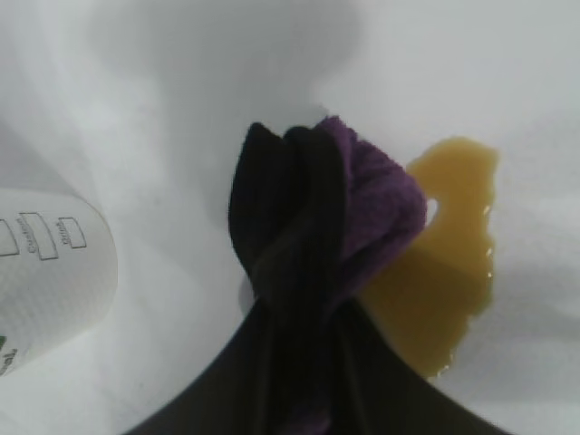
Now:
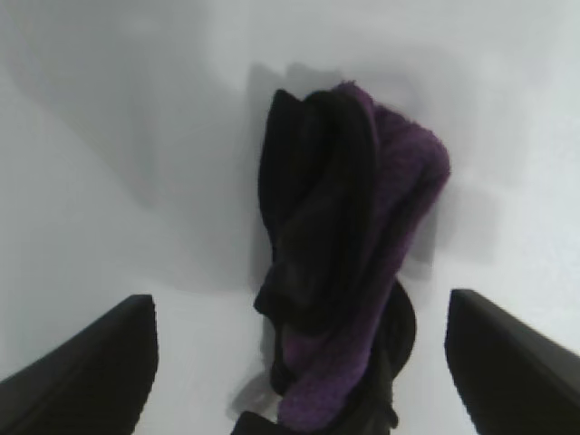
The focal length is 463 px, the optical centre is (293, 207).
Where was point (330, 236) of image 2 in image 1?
moved
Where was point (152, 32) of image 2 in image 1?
out of view
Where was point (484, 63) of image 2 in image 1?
out of view
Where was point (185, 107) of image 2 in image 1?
out of view
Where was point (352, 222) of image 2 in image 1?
moved
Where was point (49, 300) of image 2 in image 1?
out of view
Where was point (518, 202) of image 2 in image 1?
out of view
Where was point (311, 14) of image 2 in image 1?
out of view
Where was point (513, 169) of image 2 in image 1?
out of view
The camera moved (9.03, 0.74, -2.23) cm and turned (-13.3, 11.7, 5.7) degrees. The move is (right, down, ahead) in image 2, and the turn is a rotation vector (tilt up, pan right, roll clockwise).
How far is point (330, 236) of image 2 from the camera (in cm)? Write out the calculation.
In image 1: it moved, so can't triangulate
Depth by eye ≈ 11.8 cm
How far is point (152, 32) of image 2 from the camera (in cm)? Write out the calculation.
In image 1: out of view, so can't triangulate
Depth by eye ≈ 14.1 cm
